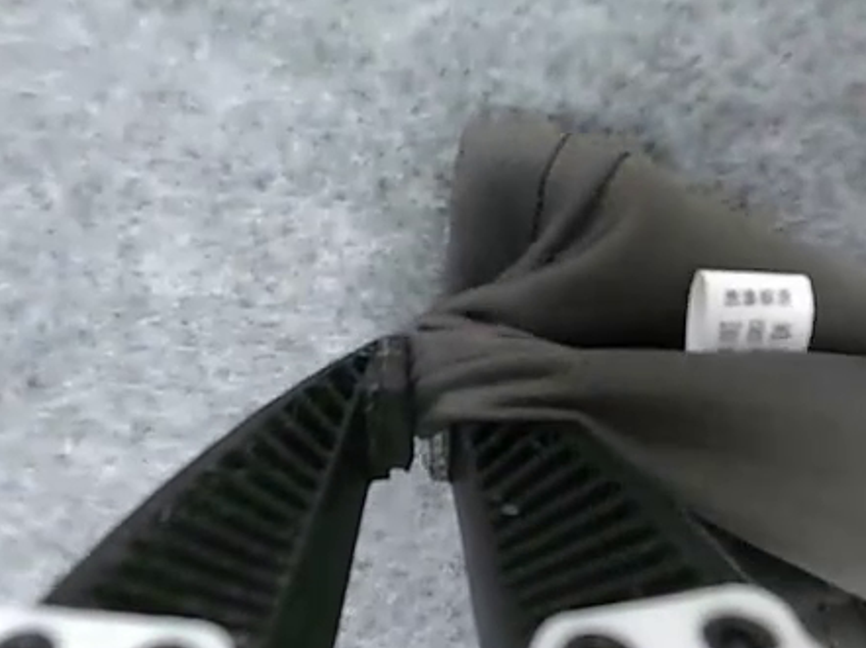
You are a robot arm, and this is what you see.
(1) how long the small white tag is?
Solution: 0.6 inches
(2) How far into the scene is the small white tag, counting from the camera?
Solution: 4.4 inches
